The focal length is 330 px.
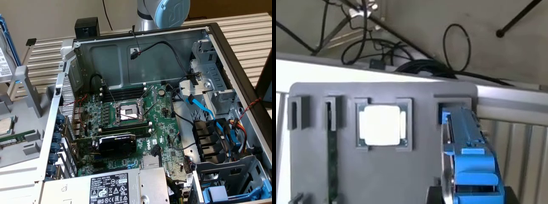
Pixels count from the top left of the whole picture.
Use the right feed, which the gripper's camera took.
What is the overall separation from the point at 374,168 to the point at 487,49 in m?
0.910

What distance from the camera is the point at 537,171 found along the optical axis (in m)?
0.369

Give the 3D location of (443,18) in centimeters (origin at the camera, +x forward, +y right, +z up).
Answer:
(118.9, 11.6, 31.0)

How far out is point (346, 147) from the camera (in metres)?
0.377

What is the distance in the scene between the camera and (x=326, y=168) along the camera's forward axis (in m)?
0.365

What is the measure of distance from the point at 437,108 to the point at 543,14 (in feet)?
3.263

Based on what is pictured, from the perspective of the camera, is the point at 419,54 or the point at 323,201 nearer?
the point at 323,201

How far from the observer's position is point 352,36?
43.72 inches

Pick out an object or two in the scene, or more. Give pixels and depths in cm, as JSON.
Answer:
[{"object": "disk", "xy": [472, 163], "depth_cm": 12.5}, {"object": "grey holder", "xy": [389, 191], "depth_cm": 37.8}, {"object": "chip", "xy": [380, 125], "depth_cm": 35.8}]

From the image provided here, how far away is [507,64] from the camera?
3.878 feet

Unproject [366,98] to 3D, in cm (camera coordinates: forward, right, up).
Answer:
(36.4, -4.8, 0.5)

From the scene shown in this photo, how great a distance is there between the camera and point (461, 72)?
1.165 metres

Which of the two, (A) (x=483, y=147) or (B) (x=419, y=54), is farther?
(B) (x=419, y=54)

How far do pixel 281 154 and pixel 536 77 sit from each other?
1007 mm

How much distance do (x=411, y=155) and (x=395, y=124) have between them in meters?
0.042

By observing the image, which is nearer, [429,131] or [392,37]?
[429,131]

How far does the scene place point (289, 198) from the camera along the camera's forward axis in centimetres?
39.6

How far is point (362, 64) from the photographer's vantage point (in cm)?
113.1
